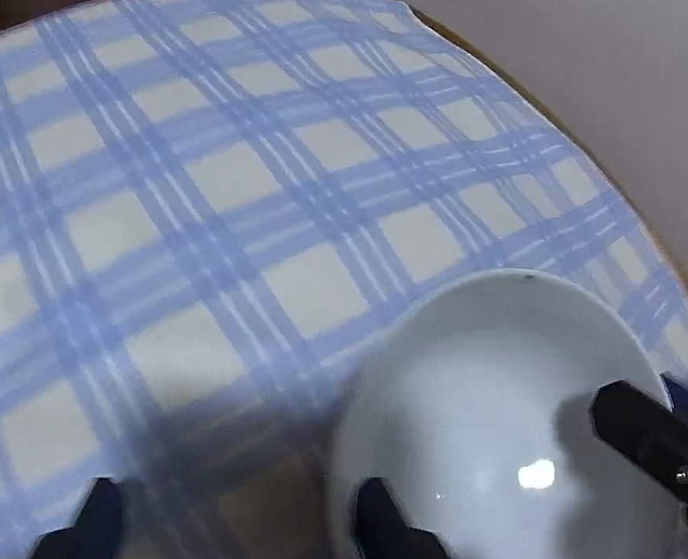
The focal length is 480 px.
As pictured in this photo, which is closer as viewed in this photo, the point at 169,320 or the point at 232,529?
the point at 232,529

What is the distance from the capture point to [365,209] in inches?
7.38

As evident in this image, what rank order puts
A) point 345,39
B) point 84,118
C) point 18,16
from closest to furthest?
point 84,118 < point 345,39 < point 18,16

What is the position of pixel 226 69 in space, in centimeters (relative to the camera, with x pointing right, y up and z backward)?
(-5.2, 10.6, -21.9)

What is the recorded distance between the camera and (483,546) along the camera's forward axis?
0.131 meters

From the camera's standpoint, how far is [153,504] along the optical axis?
4.55 inches

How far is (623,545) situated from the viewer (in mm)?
116

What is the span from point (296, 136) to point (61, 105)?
10.9 centimetres

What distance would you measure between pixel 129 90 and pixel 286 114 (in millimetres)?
73

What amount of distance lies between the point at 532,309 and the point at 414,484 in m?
0.061

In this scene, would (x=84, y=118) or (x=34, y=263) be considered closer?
(x=34, y=263)

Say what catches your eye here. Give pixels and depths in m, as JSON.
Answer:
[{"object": "white bowl", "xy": [497, 434], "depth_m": 0.143}, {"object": "checked tablecloth", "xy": [169, 231], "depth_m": 0.161}]

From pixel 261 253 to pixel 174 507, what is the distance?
88 mm

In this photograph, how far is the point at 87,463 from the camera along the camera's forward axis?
0.381 feet

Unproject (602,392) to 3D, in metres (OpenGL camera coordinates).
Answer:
(0.079, -0.029, -0.127)

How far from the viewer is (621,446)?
11.7cm

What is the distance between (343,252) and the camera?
0.174 metres

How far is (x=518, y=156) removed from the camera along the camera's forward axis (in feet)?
0.841
